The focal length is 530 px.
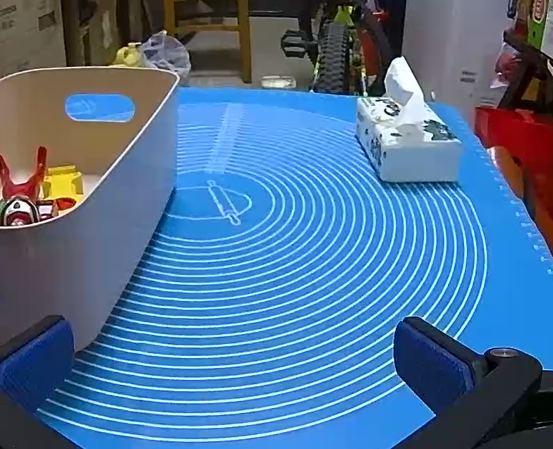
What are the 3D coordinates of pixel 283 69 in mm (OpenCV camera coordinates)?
(40, -731, 2421)

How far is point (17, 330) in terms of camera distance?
315 millimetres

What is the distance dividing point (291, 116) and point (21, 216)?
0.460m

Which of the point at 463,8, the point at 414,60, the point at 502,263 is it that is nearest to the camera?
the point at 502,263

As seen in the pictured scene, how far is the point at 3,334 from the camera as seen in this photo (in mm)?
320

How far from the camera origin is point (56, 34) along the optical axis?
1.323 metres

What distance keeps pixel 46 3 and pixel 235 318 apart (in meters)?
1.233

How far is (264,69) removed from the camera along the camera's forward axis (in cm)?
241.6

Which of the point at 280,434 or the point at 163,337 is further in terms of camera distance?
the point at 163,337

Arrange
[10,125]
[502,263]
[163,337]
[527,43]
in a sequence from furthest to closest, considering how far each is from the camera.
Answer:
[527,43] > [10,125] > [502,263] > [163,337]

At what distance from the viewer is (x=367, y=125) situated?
24.01 inches

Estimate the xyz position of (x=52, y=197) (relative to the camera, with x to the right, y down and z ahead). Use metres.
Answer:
(-0.214, -0.025, 0.474)

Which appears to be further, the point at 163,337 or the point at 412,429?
the point at 163,337

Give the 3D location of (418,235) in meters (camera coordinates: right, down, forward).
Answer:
(0.135, 0.011, 0.488)

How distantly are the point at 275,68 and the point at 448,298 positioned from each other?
2.161 meters

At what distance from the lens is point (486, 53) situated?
1.552m

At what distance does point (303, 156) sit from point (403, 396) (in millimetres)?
355

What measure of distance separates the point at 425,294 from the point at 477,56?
55.39 inches

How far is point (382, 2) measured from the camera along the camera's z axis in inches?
88.05

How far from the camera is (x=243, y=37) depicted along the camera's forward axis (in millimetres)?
2177

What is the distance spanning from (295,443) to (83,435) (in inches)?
5.04

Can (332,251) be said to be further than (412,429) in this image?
Yes

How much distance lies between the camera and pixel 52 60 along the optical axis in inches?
52.33
